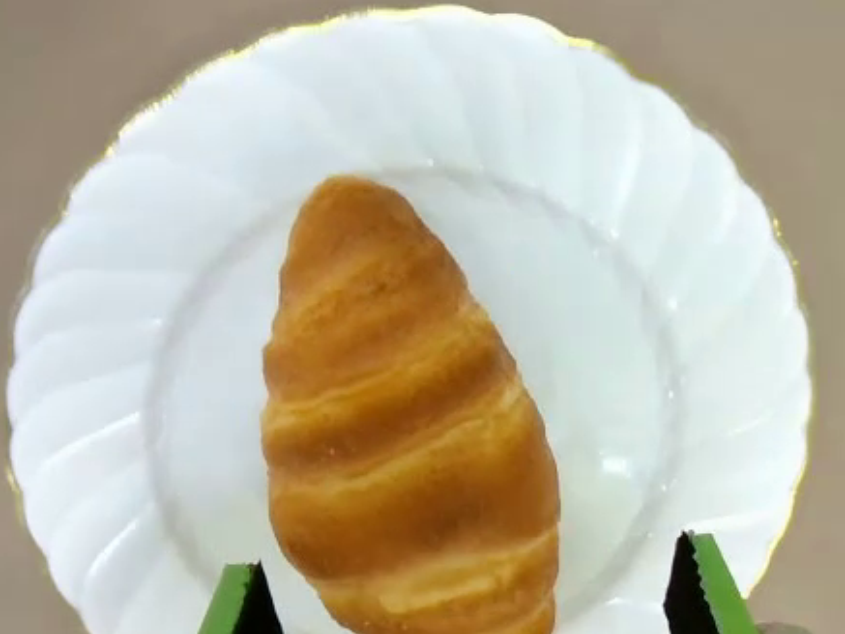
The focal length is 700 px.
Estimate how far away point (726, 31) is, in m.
0.17
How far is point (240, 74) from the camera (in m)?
0.15
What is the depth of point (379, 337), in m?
0.15
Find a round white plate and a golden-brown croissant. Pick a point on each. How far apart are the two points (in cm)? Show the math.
Round white plate: at (702, 288), depth ≈ 17.5 cm
Golden-brown croissant: at (405, 464), depth ≈ 14.5 cm
Difference across the image ≈ 8.9 cm
Depth difference = 17.5 - 14.5 = 3.0 cm
Distance = sqrt(difference across the image^2 + depth difference^2) = sqrt(8.9^2 + 3.0^2) = 9.4 cm
